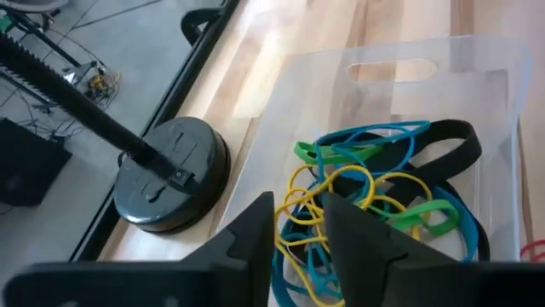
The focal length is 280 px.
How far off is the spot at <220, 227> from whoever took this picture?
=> ~252 millimeters.
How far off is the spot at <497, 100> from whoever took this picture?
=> ~209 millimeters.
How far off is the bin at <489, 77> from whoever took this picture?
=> ~221 millimeters.
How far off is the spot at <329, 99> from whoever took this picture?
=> ~279 millimeters.
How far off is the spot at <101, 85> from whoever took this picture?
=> ~2649 millimeters.
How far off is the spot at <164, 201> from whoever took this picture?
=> ~254 millimeters.
